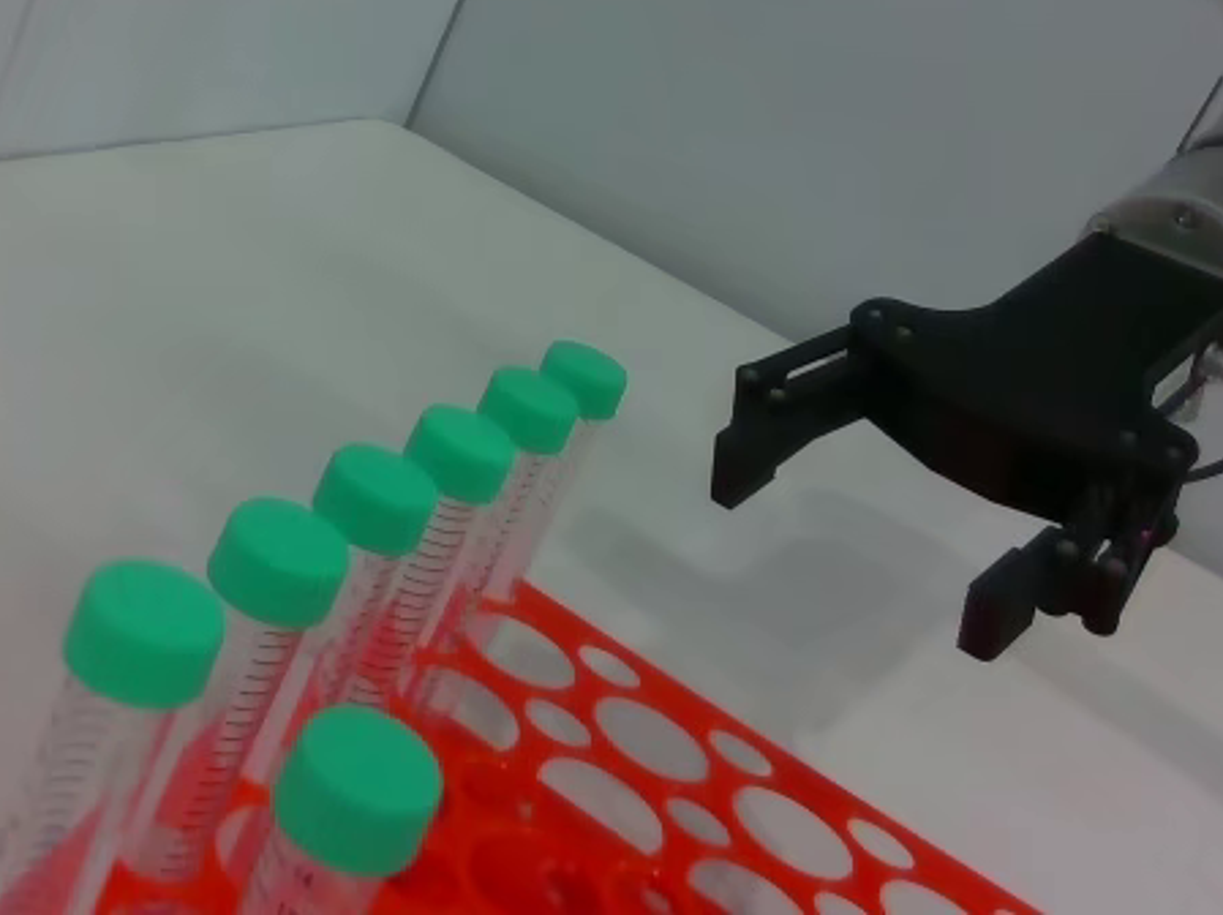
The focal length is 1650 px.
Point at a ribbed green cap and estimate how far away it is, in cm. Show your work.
Pixel: (363, 785)
Edge pixels: (323, 864), (395, 721)
Apparent span = √((395 - 323)² + (864 - 721)²) = 160 px
Actual span ≈ 2.0 cm
Distance = focal length · actual span / apparent span = 1650 · 2.0 / 160 = 20.6 cm
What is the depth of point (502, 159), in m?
0.968
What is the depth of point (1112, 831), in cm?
53.3
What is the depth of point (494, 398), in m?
0.355
